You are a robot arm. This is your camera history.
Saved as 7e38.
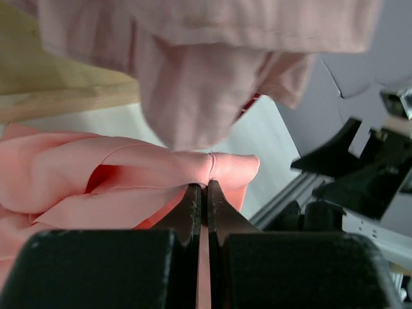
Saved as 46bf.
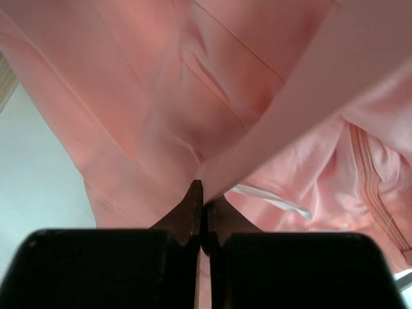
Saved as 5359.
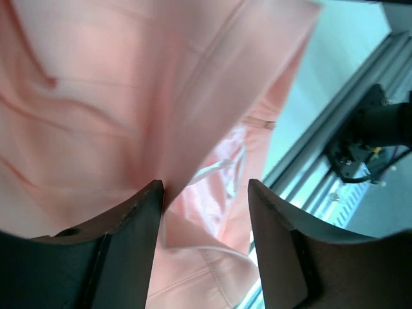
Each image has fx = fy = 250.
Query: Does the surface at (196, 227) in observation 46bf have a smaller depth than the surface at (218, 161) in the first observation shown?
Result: Yep
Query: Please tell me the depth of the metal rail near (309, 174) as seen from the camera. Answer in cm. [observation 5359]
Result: 35.0 cm
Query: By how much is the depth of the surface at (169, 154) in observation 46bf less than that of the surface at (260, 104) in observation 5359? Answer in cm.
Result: 8.2 cm
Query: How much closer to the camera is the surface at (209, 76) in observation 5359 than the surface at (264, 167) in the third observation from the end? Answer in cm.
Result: 50.1 cm
